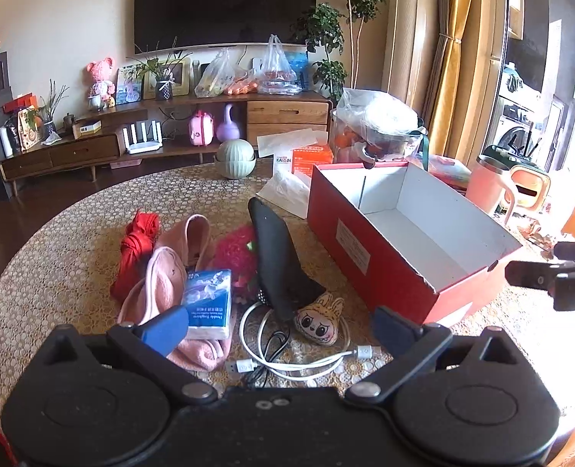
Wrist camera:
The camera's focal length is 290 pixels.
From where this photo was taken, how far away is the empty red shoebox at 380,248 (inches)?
11.5 inches.
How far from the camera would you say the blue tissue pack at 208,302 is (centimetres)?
26.9 centimetres.
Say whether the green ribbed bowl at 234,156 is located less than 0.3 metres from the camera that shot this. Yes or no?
No.
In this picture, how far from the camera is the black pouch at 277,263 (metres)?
0.308 metres.
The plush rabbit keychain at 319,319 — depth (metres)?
0.290 metres.
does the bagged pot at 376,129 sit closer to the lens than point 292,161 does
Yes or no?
Yes.
